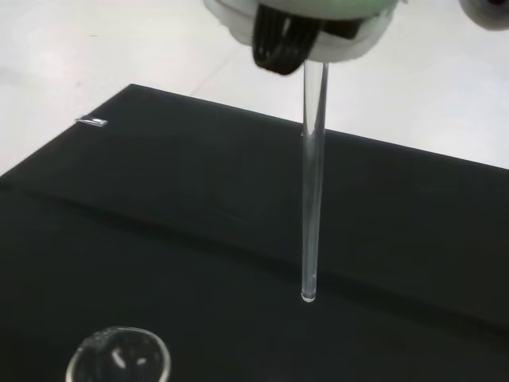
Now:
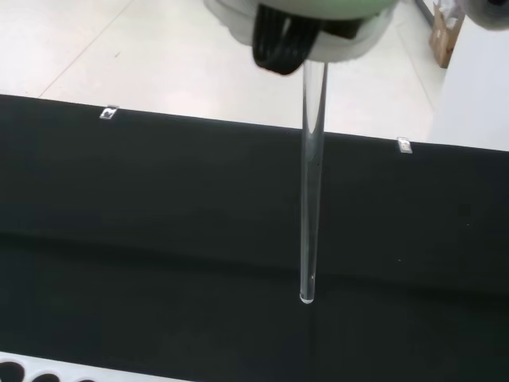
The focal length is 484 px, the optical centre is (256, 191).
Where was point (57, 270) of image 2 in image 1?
[288, 293]
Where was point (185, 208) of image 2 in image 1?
[405, 246]
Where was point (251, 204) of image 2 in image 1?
[477, 251]
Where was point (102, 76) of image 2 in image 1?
[246, 82]
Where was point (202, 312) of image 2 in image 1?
[445, 371]
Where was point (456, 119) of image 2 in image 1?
out of view
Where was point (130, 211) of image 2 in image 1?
[348, 240]
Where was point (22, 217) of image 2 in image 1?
[246, 231]
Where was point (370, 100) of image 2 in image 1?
out of view
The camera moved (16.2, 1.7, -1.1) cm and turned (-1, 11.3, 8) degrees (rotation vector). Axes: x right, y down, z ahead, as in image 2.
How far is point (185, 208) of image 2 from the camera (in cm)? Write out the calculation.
Match in image 1: (405, 246)
Lens distortion: small
With the camera's turn undone = (405, 246) rotated by (1, -11.3, -8) degrees = (311, 222)
Parallax in x = 311 - 185 = 126 px
Pixels from centre = 311 - 256 = 55 px
Depth = (focal length * move right - pixels from centre * move ahead) / parallax = (484 * 16.2 - 55 * (-1.1)) / 126 = (7840.8 - (-60.5)) / 126 = 7901.3 / 126 = 62.7 cm
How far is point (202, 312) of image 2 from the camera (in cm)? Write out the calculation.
Match in image 1: (445, 371)
Lens distortion: small
With the camera's turn undone = (445, 371) rotated by (1, -11.3, -8) degrees = (362, 332)
Parallax in x = 362 - 202 = 160 px
Pixels from centre = 362 - 256 = 106 px
Depth = (focal length * move right - pixels from centre * move ahead) / parallax = (484 * 16.2 - 106 * (-1.1)) / 160 = (7840.8 - (-116.6)) / 160 = 7957.4 / 160 = 49.7 cm
